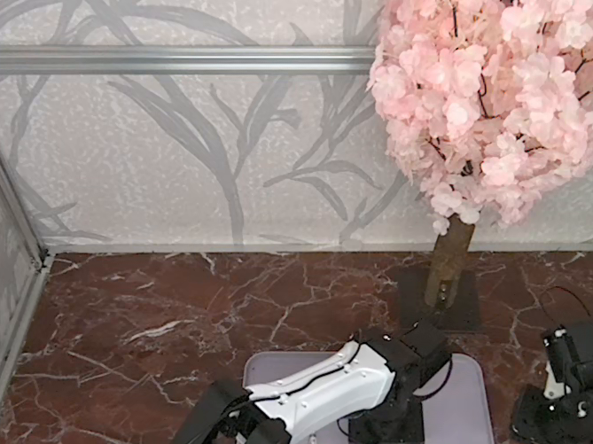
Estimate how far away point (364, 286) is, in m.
1.18
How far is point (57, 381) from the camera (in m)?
1.05
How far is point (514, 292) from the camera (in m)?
1.18
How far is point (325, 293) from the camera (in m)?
1.17
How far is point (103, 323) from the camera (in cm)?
113.3
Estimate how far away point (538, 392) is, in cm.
80.4
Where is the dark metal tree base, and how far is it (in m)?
(417, 314), 1.131 m
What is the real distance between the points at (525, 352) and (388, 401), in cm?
44.0
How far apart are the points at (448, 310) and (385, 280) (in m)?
0.13
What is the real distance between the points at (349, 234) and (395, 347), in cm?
54.3
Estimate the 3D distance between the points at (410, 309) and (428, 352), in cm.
34.4
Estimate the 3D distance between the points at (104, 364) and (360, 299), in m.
0.45
